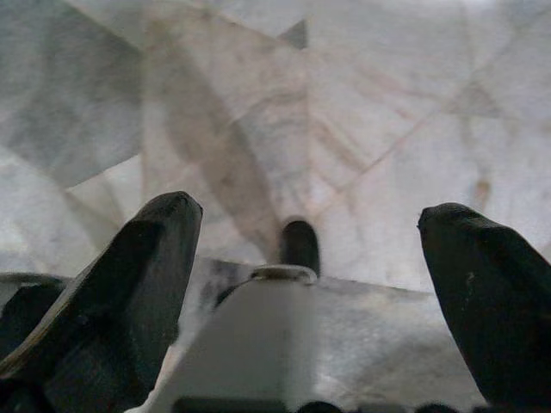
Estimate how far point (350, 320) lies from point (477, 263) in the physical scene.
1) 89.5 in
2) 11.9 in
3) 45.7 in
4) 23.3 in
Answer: 4
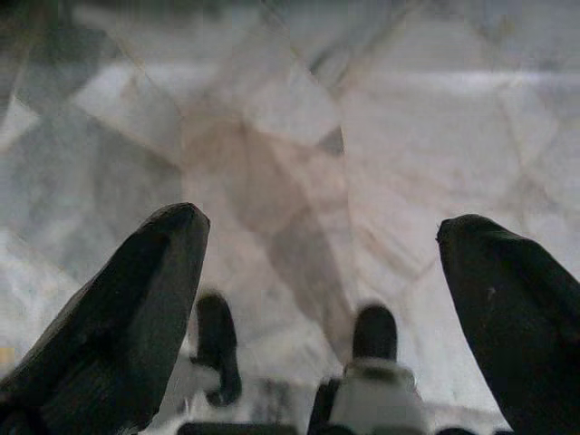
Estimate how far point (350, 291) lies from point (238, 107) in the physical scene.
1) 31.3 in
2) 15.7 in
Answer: 2
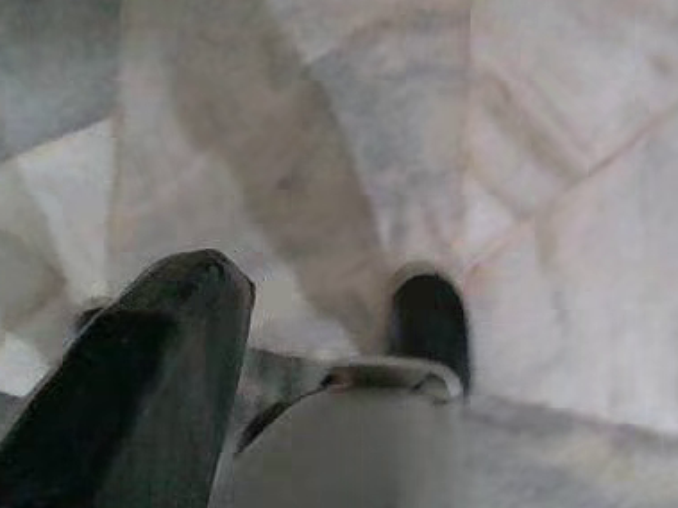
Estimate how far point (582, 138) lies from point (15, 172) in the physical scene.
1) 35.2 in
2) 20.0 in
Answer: 2
